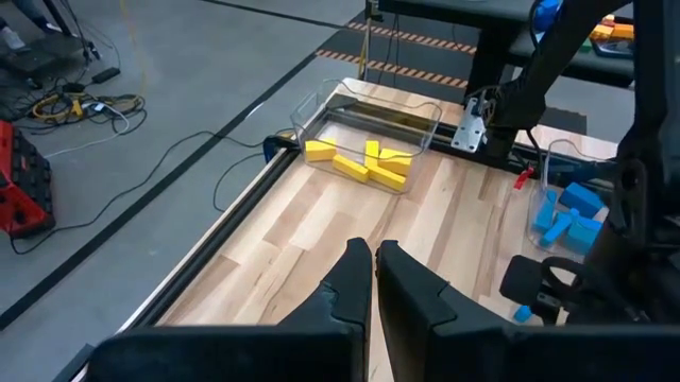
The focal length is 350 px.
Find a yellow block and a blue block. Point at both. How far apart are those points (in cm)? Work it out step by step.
Yellow block: at (345, 166), depth ≈ 66.2 cm
Blue block: at (579, 197), depth ≈ 58.3 cm
Offset in the image plane ≈ 40.4 cm
Depth offset = 66.2 − 58.3 = 7.9 cm
Total distance = √(offset in the image plane² + depth offset²) = √(40.4² + 7.9²) = 41.2 cm
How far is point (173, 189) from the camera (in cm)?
184.4
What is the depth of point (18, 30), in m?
2.982
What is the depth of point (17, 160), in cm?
158.6
